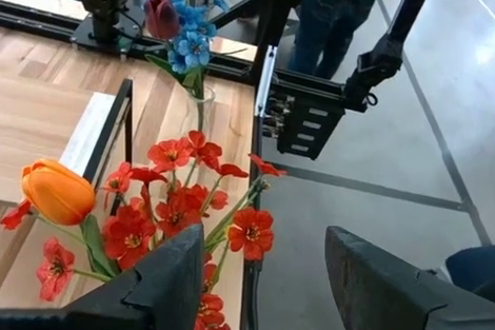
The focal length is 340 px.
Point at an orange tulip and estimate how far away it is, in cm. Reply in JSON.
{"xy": [59, 192], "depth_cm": 19.7}
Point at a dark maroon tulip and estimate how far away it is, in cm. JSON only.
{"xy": [162, 18], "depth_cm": 37.2}
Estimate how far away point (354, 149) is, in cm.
203.7
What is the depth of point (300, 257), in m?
1.515
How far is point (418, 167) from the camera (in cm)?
207.3
